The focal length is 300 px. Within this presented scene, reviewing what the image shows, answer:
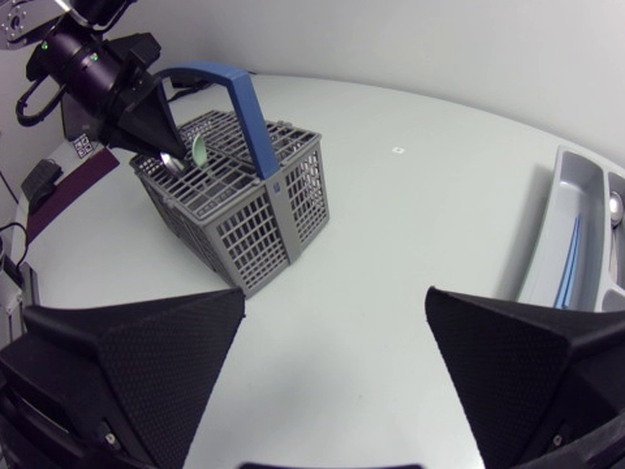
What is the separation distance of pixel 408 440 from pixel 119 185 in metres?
0.673

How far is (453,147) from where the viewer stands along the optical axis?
1.452ft

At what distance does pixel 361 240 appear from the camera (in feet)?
1.109

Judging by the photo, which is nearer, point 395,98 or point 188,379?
point 188,379

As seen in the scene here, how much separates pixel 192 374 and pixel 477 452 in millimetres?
230

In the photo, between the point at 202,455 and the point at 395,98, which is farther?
the point at 395,98

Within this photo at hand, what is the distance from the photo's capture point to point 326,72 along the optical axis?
76.6 centimetres

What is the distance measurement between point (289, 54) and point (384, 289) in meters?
0.809

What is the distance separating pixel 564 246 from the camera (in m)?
0.268

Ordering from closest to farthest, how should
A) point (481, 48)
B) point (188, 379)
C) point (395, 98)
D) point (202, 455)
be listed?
point (188, 379) → point (202, 455) → point (481, 48) → point (395, 98)

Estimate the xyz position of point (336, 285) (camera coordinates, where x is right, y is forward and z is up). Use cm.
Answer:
(2.4, 30.1, -5.3)

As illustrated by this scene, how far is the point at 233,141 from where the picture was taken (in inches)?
12.12

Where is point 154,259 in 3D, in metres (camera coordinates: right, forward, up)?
(-0.221, 0.371, -0.037)

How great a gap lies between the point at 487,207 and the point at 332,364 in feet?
0.903

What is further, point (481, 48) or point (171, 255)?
point (481, 48)

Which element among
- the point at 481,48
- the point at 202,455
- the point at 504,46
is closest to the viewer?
the point at 202,455

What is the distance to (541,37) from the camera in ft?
1.112

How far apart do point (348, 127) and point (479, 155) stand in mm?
250

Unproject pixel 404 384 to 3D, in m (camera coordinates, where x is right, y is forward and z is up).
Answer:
(0.074, 0.218, -0.128)

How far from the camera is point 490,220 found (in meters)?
0.322

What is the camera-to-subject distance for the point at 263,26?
77.3cm

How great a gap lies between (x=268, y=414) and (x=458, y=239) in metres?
0.273

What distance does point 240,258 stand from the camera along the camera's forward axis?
266 mm
